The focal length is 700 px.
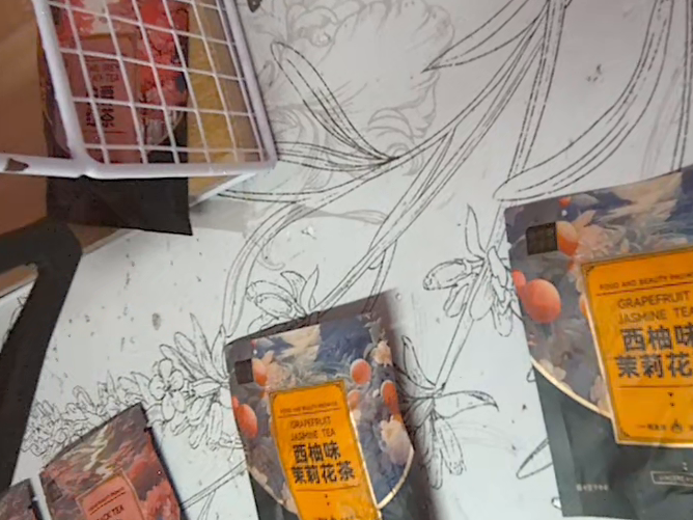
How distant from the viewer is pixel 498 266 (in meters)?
0.217

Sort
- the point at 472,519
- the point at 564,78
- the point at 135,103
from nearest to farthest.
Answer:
the point at 564,78
the point at 472,519
the point at 135,103

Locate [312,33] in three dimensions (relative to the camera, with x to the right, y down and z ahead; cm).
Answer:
(-1.1, -7.5, 24.5)

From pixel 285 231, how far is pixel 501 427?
10.0cm

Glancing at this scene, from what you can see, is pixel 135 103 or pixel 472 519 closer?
pixel 472 519

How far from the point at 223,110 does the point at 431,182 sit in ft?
0.267

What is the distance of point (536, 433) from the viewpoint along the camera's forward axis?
21.6 cm

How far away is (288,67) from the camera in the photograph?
252 millimetres

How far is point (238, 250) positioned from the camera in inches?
10.81

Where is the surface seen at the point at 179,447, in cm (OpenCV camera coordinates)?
(-6.8, 7.2, 30.4)

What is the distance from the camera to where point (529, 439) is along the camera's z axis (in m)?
0.218

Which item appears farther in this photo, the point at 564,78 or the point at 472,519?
the point at 472,519

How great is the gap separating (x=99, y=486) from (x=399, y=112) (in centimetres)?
21.4

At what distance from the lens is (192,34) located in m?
0.254

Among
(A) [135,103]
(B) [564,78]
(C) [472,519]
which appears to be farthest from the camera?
(A) [135,103]

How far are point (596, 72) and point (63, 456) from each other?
0.931 ft

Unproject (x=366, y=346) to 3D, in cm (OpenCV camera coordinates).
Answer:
(0.8, 2.7, 24.2)

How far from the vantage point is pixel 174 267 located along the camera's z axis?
29.4 centimetres

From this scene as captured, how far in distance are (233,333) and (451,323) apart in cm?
9.4

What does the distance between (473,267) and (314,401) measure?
7.6cm

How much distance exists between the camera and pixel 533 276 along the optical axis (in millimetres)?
210

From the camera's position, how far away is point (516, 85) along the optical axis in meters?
0.207
